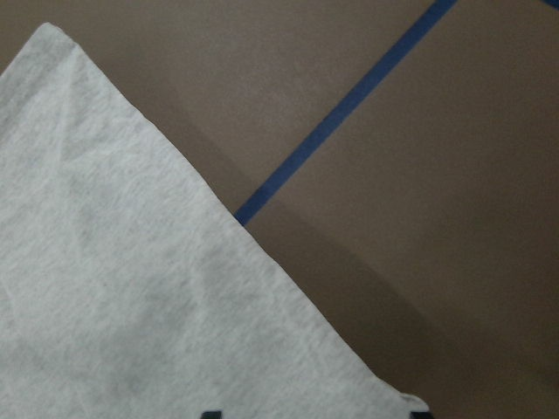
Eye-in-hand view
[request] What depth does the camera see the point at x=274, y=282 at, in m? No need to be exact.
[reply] 0.21 m
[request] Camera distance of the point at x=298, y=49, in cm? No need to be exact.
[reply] 26 cm
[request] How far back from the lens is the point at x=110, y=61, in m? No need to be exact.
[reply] 0.30 m
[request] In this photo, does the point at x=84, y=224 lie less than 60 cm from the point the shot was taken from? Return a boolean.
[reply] True
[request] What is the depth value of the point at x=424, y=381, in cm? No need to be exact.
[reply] 19 cm
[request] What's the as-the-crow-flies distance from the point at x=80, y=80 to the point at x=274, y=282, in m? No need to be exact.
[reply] 0.19 m
